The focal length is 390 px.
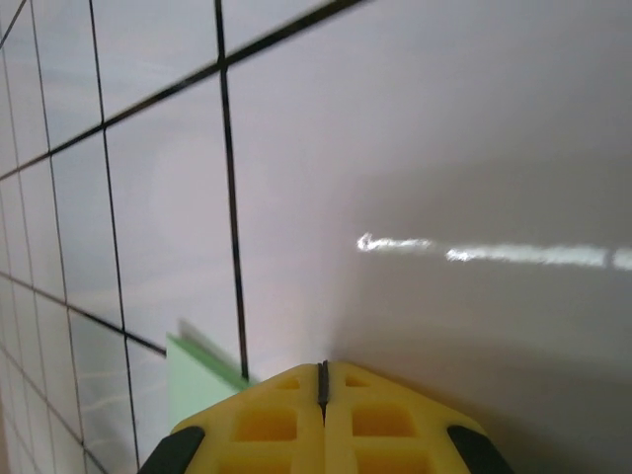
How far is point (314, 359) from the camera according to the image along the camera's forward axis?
100 millimetres

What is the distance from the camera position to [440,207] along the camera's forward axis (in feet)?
0.238

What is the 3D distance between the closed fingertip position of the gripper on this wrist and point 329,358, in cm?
0.6

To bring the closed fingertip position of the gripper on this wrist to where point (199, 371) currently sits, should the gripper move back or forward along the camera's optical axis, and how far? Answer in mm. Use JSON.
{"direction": "forward", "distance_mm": 41}

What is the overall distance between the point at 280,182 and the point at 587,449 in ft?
0.268

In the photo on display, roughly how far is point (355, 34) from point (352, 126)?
0.019 meters

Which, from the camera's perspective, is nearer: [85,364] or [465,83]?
[465,83]

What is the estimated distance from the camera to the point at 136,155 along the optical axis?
160 mm

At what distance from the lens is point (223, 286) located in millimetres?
125

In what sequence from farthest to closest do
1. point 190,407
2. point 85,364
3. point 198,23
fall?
point 85,364, point 190,407, point 198,23

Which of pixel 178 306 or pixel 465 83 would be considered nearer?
pixel 465 83

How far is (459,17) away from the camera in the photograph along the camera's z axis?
0.067 meters

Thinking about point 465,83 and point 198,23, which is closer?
point 465,83

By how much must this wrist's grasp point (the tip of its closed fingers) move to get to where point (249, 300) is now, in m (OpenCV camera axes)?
(-0.022, -0.017, 0.024)

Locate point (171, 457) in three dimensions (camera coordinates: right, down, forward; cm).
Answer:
(-2.1, 3.1, 5.6)

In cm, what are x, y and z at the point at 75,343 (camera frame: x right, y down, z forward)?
(-15.8, 6.7, 25.4)

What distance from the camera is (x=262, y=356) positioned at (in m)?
0.115

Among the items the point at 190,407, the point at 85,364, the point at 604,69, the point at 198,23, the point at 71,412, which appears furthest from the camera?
the point at 71,412

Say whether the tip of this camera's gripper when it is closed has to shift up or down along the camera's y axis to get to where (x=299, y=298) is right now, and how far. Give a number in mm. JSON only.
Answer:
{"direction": "up", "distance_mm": 19}

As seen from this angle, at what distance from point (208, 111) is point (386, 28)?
65 millimetres

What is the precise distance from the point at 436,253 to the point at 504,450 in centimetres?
3.7

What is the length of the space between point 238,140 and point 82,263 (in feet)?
0.547

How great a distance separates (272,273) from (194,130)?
0.185ft

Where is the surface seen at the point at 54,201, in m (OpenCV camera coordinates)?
(-0.171, -0.026, 0.254)

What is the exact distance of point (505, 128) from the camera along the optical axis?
0.208 feet

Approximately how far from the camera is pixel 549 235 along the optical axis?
0.061 metres

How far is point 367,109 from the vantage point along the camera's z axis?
3.20 inches
